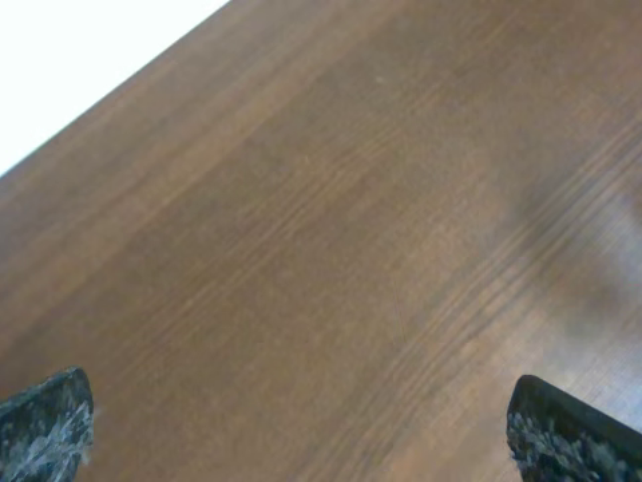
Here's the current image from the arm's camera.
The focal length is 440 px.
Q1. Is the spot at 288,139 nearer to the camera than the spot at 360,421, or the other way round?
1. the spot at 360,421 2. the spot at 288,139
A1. 1

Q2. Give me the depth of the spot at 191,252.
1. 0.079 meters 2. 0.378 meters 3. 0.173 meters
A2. 2

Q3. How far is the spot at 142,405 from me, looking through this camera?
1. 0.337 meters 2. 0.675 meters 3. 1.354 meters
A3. 1

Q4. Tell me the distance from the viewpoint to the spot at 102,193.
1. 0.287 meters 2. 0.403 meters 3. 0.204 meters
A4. 2

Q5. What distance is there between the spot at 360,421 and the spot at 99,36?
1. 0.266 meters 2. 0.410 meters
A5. 2

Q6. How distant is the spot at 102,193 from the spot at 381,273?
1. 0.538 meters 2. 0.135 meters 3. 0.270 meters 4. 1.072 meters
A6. 3

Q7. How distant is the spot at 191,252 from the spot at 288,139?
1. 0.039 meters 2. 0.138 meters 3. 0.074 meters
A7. 2

